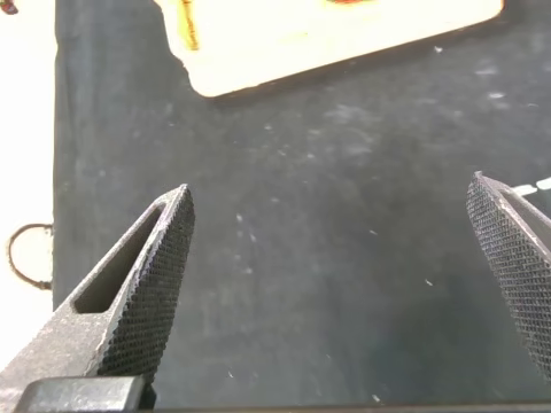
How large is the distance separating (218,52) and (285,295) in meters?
0.27

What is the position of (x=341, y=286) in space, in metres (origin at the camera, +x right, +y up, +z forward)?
(0.064, -0.077, 0.356)

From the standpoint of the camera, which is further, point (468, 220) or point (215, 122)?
point (215, 122)

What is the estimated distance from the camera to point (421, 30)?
17.10 inches

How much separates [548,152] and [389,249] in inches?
7.91

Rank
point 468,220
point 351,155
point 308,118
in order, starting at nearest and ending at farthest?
1. point 468,220
2. point 351,155
3. point 308,118

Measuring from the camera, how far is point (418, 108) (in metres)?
0.41

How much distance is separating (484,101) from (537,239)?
1.251 ft

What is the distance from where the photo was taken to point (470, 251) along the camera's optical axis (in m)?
0.35

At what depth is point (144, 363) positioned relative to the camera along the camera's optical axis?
88 mm

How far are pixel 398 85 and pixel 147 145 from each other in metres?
0.31

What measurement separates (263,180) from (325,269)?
0.391 feet

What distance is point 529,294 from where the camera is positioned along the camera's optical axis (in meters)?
0.09

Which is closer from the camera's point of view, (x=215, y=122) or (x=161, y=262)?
(x=161, y=262)

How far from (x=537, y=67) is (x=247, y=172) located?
0.36 m

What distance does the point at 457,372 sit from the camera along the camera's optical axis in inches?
12.42

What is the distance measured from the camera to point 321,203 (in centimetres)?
39.0

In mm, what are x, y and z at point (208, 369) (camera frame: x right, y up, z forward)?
(-62, -153, 350)

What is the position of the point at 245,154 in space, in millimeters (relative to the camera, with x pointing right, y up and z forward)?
(-34, 60, 427)

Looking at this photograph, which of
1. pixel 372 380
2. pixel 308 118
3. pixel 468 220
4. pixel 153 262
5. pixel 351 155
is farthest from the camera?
pixel 308 118

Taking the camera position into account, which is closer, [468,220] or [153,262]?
[153,262]

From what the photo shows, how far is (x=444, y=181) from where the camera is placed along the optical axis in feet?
1.24

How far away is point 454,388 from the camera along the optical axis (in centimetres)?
31.1
